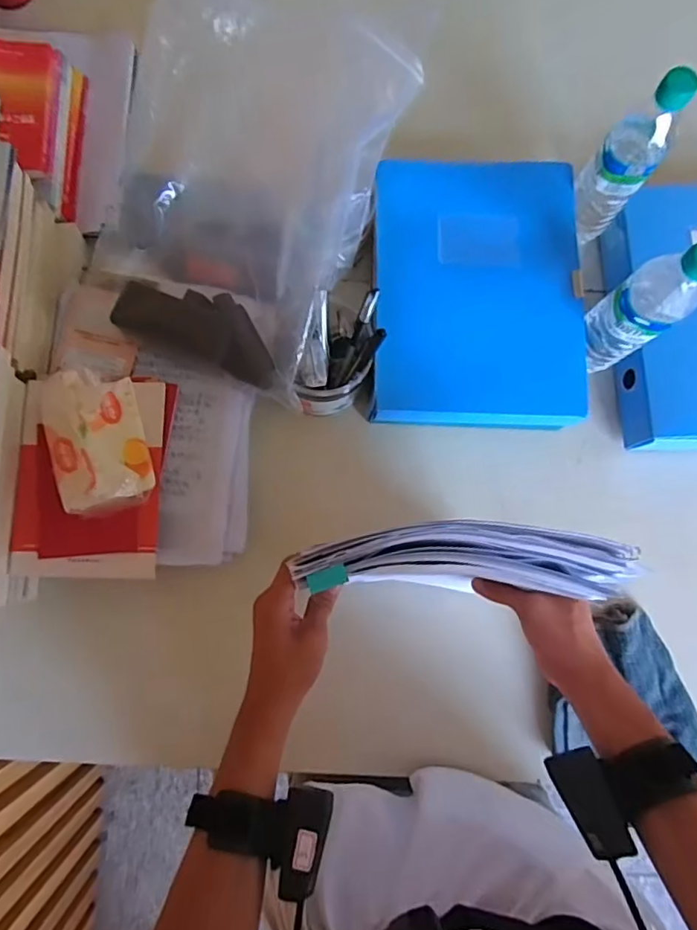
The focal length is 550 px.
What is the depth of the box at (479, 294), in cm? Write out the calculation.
Edge pixels: (479, 163), (479, 426)
True size ~ 31.1 cm
Size in pixels = 426 - 163 = 263 px
Distance from the camera = focal length * true size / size in pixels = 550 * 31.1 / 263 = 65.0 cm
